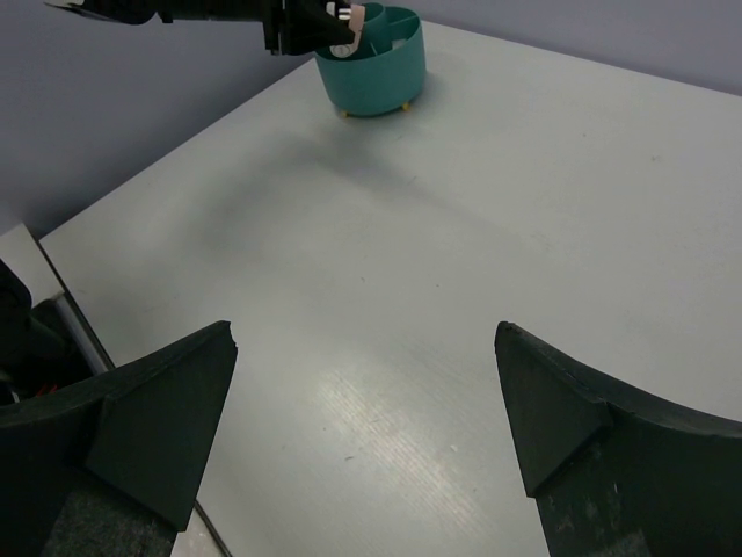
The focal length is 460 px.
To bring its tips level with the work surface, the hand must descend 23.6 cm.
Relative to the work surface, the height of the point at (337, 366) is 0.0 cm.
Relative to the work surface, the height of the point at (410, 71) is 6.0 cm.
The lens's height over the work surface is 36.1 cm.
